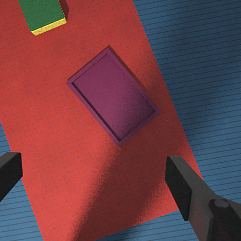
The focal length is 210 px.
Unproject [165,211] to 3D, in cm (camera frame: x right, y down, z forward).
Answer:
(9.0, 18.3, 42.0)

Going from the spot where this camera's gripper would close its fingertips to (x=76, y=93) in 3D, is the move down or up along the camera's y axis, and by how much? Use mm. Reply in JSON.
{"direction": "up", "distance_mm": 82}

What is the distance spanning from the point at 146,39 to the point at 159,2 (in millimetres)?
82

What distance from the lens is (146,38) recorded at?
0.43 metres

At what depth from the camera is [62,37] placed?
0.43 meters

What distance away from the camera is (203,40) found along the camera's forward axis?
42.9 centimetres

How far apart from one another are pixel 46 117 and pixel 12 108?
75 mm

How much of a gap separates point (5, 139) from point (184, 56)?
40.9 centimetres

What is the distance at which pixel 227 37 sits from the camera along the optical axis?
1.409 feet

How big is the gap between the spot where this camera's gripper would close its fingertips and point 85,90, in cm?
31.6

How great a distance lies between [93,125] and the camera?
0.42 metres

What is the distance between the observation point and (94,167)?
0.42 metres

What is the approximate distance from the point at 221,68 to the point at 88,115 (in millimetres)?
288

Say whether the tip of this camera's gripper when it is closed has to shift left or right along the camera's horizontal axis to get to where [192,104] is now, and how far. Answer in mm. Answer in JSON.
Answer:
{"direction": "right", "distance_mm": 161}

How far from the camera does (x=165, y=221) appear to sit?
42.0cm

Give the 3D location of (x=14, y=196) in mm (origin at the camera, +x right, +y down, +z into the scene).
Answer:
(-221, 158, 418)

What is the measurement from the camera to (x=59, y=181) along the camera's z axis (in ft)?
1.38

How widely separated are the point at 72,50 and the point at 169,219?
1.309 ft

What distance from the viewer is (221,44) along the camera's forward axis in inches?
16.89

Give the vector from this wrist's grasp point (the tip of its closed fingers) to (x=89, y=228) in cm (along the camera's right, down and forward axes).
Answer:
(-4.7, 19.3, 29.4)

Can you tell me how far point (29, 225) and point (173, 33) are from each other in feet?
1.62

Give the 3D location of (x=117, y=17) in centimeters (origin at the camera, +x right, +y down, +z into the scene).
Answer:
(-0.7, -21.4, 42.8)
